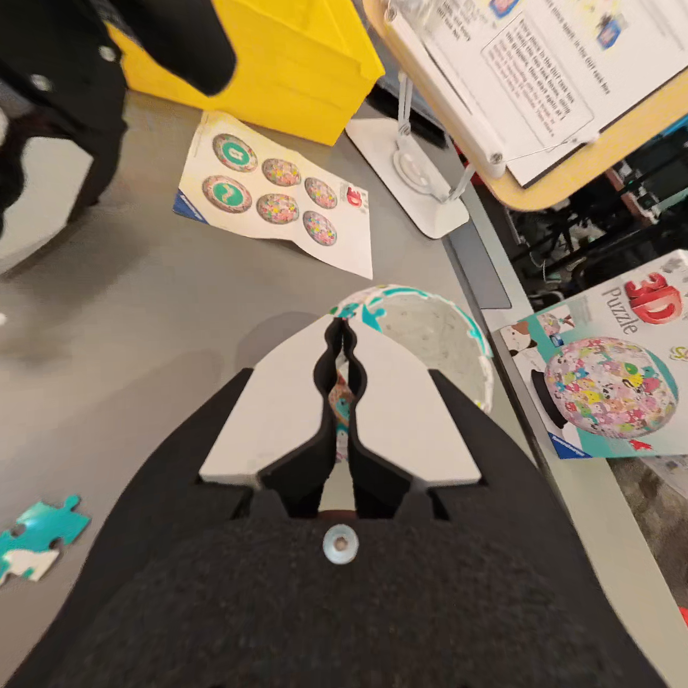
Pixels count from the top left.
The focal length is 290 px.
Find which of the half-built puzzle ball at pixel (428, 335) and the puzzle box at pixel (610, 372) lies farther from the camera.
[a] the puzzle box
[b] the half-built puzzle ball
=> a
How much distance separates the camera from the white document stand at pixel (413, 178)?
[a] 45.6 centimetres
[b] 6.5 centimetres
[c] 23.8 centimetres
[d] 12.5 centimetres
=> a
What's nearer the camera in this picture, the spot at pixel (19, 571) or the instruction sheet at pixel (283, 193)?
[a] the instruction sheet at pixel (283, 193)
[b] the spot at pixel (19, 571)
=> b
Between the spot at pixel (415, 248) and the yellow bin at pixel (268, 63), which is further from where the shot was taken?
[a] the yellow bin at pixel (268, 63)
[b] the spot at pixel (415, 248)
=> b
The spot at pixel (85, 43): less than 30 centimetres from camera?
[a] Yes
[b] No
=> a
What distance separates the spot at pixel (653, 95) from the camera?
[a] 18.2 centimetres
[b] 40.8 centimetres
[c] 27.2 centimetres
=> c
